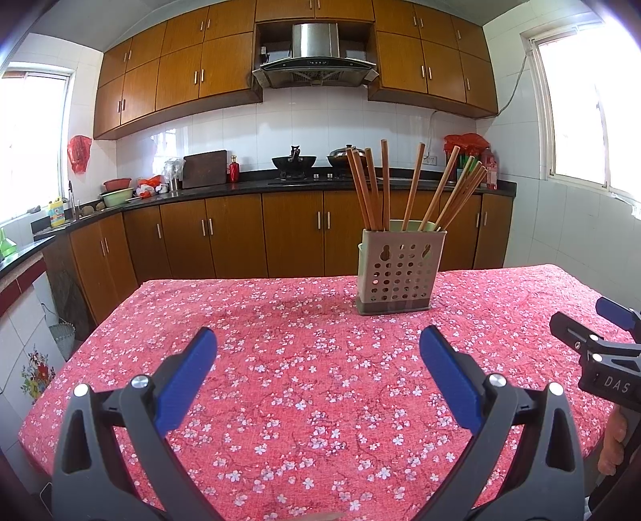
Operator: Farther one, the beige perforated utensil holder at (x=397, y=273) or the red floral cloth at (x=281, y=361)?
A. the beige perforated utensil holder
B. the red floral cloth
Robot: A
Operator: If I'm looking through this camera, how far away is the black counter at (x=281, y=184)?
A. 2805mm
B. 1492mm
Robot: B
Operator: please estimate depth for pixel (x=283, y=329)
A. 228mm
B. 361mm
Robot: B
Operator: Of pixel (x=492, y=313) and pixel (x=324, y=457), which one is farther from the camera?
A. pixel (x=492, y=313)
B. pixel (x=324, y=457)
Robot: A
